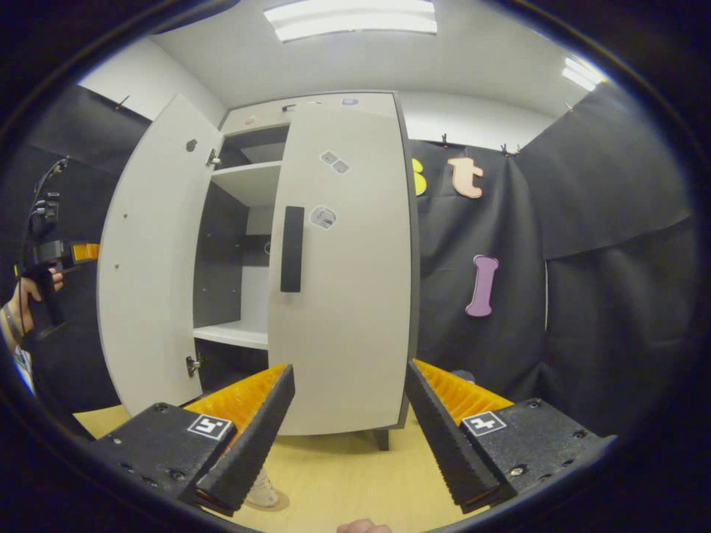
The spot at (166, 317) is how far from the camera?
Around 37.3 cm.
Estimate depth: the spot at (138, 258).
Around 29.6 cm.
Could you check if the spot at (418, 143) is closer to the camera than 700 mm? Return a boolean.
False
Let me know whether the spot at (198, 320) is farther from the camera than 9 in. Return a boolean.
True
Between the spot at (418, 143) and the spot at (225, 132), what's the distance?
Around 95.3 cm.
